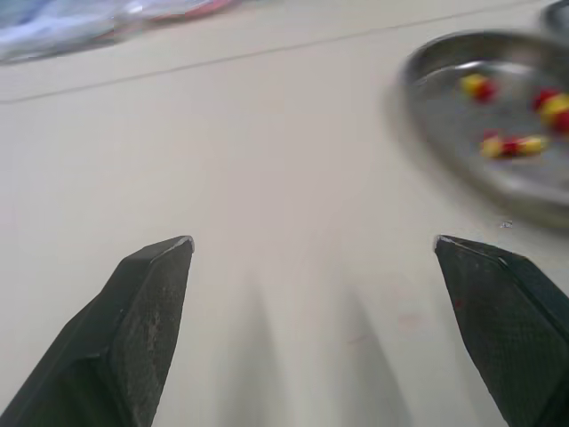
(1) How far off is the spot at pixel (372, 402) from whoever took this picture? Round it. Answer in a sentence.
Solution: The camera sees the spot at pixel (372, 402) at a depth of 5 inches.
(2) How far off is the spot at pixel (159, 313) from whoever took this picture? Round it. Answer in a sentence.
Solution: The camera sees the spot at pixel (159, 313) at a depth of 3 inches.
(3) How far off is the spot at pixel (349, 298) from whoever took this picture? Round it. Answer in a sentence.
Solution: The camera sees the spot at pixel (349, 298) at a depth of 6 inches.
